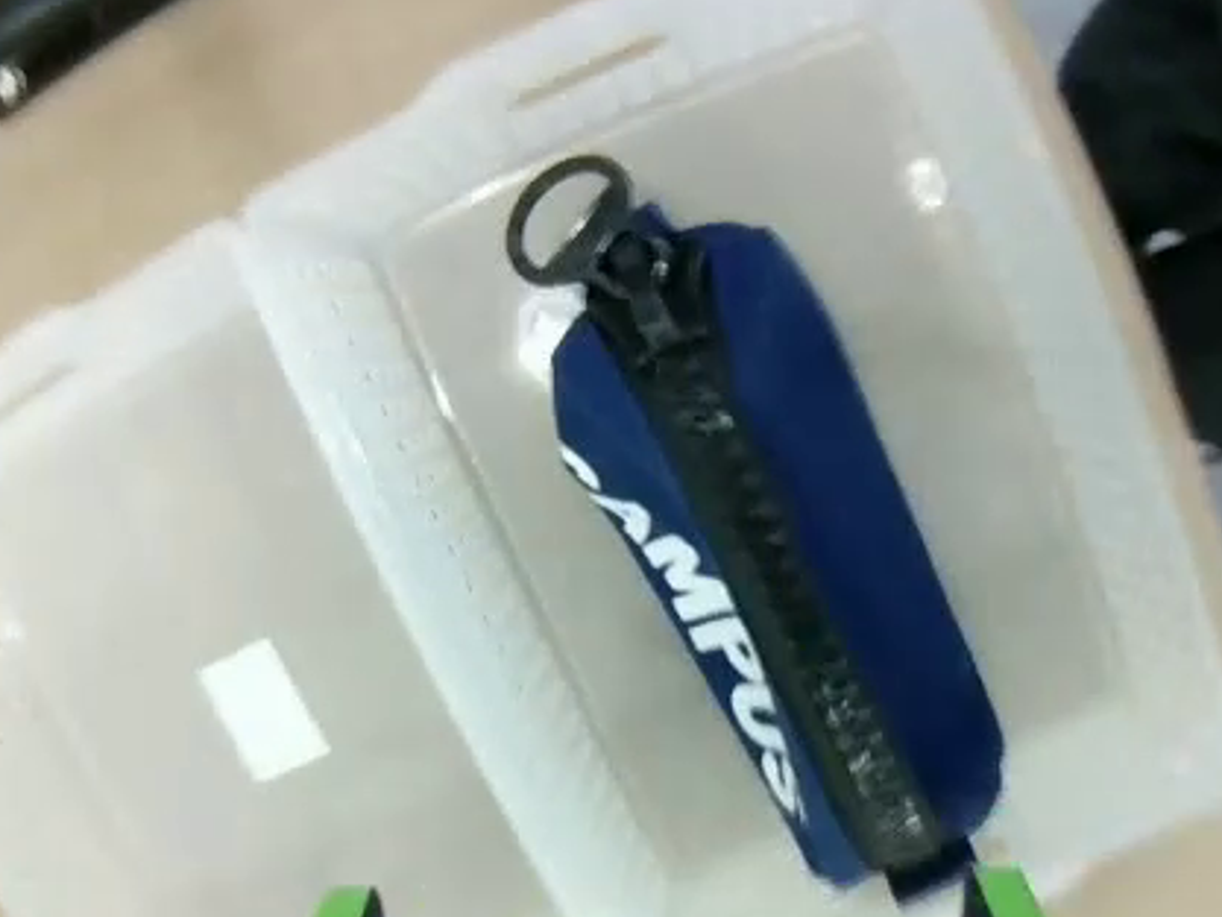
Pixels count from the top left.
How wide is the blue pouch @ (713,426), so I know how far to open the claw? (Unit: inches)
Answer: Maybe 3.4 inches.
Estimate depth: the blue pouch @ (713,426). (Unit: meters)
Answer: It's 0.267 meters away.
